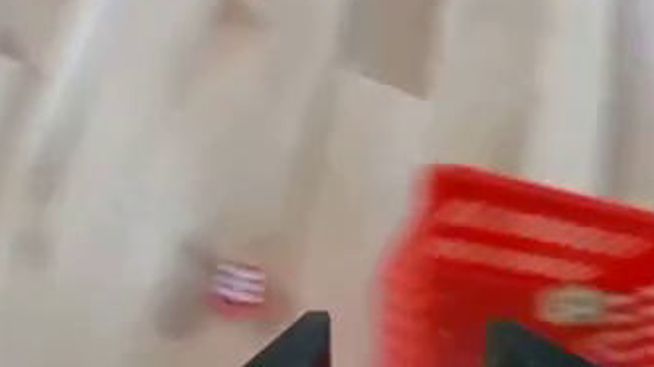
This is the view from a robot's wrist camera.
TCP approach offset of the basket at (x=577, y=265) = 12.5cm
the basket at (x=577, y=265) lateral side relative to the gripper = Right
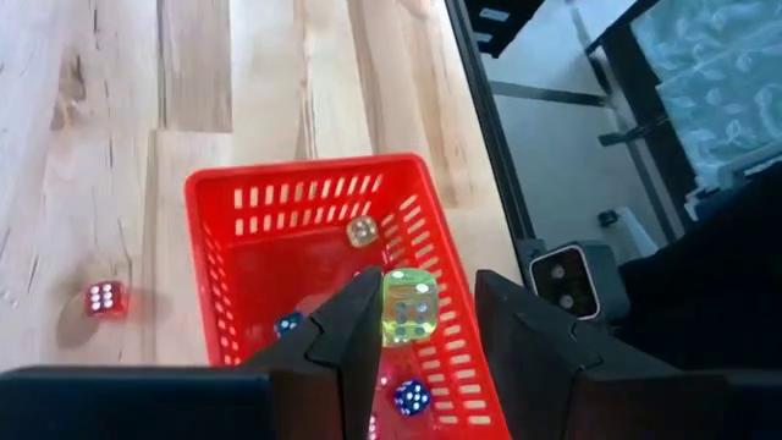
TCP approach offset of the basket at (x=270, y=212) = 9.5cm
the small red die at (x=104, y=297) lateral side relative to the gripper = Left
